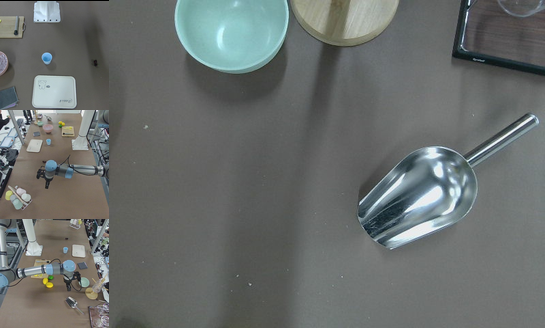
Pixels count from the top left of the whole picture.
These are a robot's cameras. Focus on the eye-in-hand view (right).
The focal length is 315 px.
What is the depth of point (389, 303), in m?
0.401
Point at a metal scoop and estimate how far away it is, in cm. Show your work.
Location: (418, 199)
Opposite edges: (438, 146), (467, 213)
Span in the image = √((467 - 438)² + (213 - 146)²) = 73 px
Real span ≈ 8.6 cm
Depth = focal length · real span / span in the image = 315 · 8.6 / 73 = 37.1 cm
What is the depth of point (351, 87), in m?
0.424
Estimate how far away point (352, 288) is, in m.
0.402
